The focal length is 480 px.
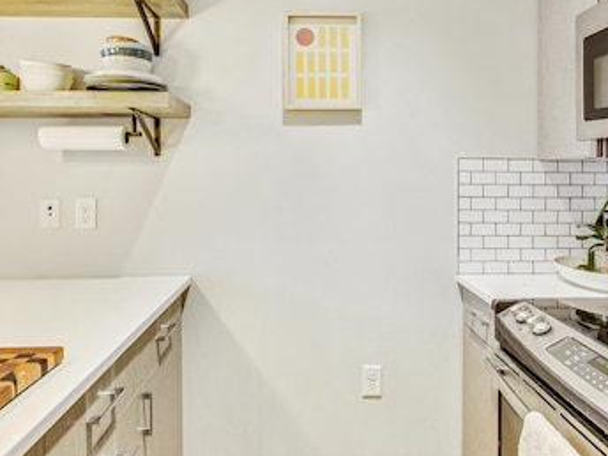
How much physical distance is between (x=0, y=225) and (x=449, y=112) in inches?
67.2

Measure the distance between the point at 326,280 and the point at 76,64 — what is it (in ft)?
3.97

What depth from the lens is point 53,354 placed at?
982mm

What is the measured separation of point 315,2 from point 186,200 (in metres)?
0.87

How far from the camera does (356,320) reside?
1850 mm

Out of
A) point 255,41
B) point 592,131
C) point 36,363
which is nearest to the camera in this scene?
point 36,363

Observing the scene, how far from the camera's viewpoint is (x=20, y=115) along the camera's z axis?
5.56 feet

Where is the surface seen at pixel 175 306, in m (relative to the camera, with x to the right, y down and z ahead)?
(-0.45, 0.27, 1.71)

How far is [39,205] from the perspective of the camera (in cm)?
176

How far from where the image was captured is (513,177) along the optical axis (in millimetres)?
1806

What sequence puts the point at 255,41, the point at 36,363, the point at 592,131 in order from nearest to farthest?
the point at 36,363, the point at 592,131, the point at 255,41

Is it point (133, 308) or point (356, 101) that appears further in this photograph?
point (356, 101)

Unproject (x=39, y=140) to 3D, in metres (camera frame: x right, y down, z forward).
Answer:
(-0.88, -0.30, 1.59)

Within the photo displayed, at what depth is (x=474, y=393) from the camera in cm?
173

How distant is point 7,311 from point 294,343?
3.10 feet

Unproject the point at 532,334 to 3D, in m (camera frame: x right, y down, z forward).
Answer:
(0.61, 0.28, 1.28)

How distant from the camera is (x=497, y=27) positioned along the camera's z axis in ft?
5.68

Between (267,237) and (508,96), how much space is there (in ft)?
3.46

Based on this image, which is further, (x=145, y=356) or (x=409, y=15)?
(x=409, y=15)

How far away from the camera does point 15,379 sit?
2.83ft

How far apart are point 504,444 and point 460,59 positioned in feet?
4.29

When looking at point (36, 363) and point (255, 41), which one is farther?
point (255, 41)

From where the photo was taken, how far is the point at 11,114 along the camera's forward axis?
1663 mm
